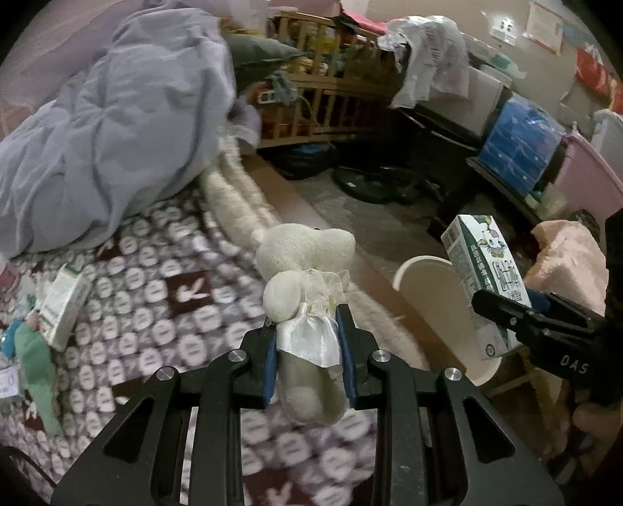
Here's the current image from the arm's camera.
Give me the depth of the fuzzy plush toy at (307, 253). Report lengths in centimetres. approximately 12.8 centimetres
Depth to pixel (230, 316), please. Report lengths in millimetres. approximately 213 millimetres
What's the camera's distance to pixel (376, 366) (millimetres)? approximately 71 millimetres
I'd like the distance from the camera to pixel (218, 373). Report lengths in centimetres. approximately 6.7 centimetres
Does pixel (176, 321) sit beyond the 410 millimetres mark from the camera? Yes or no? no
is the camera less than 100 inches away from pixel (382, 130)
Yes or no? yes
